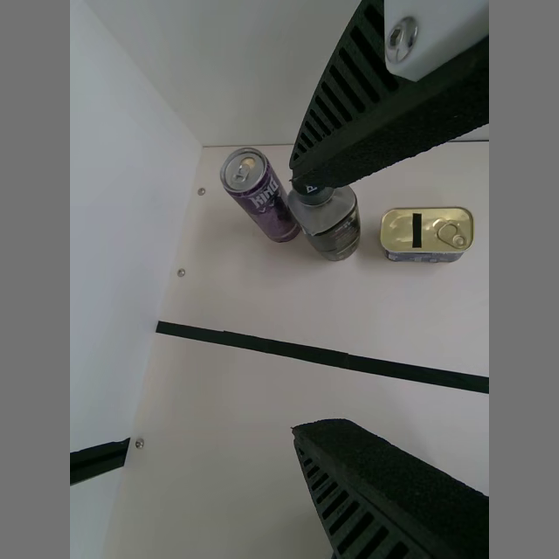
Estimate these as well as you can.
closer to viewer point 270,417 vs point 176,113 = point 270,417
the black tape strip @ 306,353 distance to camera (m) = 0.45
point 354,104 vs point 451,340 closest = point 354,104
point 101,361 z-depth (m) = 0.44
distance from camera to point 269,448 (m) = 0.43
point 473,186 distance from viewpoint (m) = 0.44
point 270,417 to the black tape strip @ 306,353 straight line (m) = 0.10
